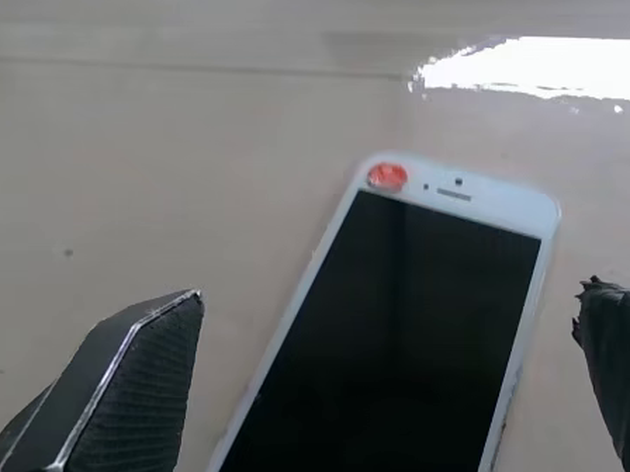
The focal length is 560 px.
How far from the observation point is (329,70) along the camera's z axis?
7.81 inches

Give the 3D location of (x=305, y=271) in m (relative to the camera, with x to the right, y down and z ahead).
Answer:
(-0.002, 0.010, 0.151)

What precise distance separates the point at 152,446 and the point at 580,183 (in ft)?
0.45

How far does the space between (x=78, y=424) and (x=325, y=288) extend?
0.09m

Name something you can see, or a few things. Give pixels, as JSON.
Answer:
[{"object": "white smartphone", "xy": [377, 381]}]

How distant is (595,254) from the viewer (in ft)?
0.47

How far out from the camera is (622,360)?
8.3 cm

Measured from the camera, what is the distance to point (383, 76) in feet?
0.64

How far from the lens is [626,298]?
8.5 centimetres

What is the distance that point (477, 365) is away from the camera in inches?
5.17

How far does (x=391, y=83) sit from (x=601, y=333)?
12.4 centimetres

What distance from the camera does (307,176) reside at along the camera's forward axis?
0.561 feet

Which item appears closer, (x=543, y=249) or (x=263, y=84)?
(x=543, y=249)

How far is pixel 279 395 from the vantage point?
13.3cm

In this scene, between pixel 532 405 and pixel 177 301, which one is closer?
pixel 177 301

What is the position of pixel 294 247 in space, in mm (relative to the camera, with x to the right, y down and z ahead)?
(-6, 3, 156)

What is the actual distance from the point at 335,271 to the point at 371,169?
3.7cm
